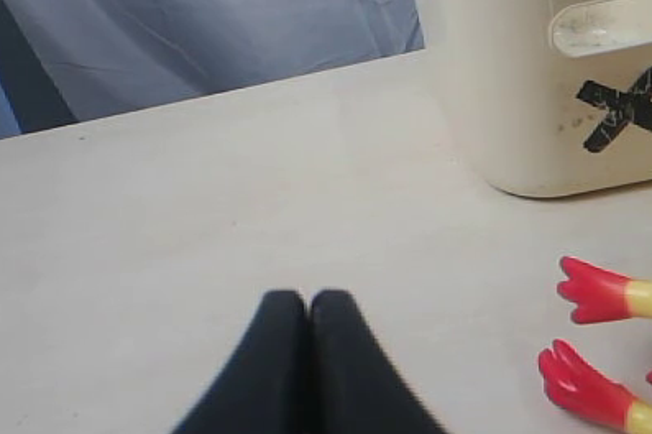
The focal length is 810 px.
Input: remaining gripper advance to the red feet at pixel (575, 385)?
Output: about 6.6 inches
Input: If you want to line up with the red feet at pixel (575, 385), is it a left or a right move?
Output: right
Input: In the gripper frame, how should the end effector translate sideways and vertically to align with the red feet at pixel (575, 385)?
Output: 4.2 inches right, 5.4 inches down
